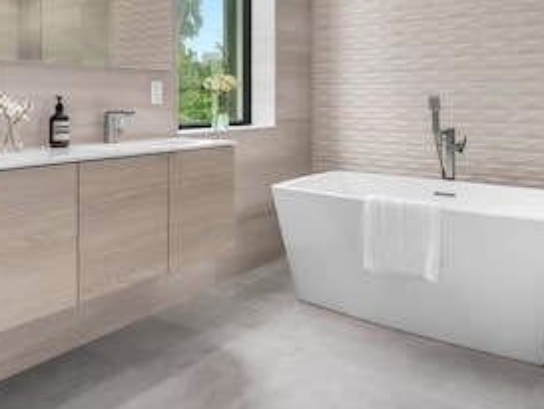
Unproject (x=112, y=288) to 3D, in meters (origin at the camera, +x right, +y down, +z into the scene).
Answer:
(-0.58, 0.29, 2.10)

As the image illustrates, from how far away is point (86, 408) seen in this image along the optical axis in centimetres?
210

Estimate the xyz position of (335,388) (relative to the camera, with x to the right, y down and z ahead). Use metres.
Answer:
(0.25, 0.67, 2.18)

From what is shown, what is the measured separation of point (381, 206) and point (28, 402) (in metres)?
1.59

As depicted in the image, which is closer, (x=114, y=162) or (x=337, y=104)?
(x=114, y=162)

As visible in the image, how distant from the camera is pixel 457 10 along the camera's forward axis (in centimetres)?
312

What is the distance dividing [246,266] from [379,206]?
1.28 m

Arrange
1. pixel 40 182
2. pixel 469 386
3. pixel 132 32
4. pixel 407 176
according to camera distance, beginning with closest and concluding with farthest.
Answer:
pixel 40 182, pixel 469 386, pixel 132 32, pixel 407 176

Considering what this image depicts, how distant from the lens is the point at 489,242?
7.21ft

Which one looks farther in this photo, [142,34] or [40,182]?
[142,34]

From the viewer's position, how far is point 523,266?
2153 mm

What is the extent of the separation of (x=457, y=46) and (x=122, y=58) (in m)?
1.98

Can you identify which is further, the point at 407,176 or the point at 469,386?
the point at 407,176

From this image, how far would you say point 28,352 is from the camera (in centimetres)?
237

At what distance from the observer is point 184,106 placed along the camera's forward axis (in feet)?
10.9

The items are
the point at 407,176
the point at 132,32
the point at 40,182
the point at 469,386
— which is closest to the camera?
the point at 40,182

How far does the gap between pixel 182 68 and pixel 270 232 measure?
48.1 inches

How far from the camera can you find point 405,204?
2.40 meters

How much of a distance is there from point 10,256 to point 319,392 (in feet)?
3.93

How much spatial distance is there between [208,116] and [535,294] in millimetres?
2144

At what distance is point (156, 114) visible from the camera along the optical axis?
2.76 m

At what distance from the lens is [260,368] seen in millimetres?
2337

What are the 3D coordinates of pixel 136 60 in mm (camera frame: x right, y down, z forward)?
(-668, -726, 2614)
